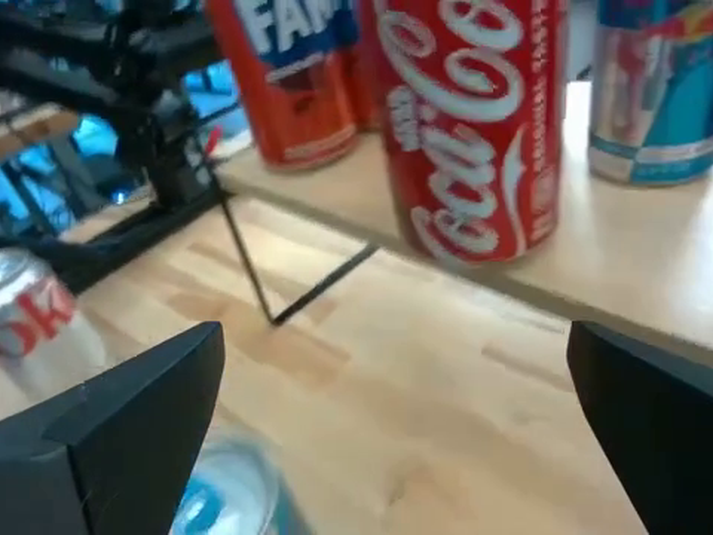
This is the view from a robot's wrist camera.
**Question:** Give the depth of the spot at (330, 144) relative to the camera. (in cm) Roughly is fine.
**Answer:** 29cm

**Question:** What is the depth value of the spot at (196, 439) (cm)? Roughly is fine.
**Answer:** 9cm

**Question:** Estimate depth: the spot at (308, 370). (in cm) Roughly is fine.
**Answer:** 37cm

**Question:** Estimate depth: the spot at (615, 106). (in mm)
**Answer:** 195mm

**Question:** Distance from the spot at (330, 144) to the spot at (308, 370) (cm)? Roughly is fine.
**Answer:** 17cm

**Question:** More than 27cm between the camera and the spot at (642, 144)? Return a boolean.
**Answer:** false

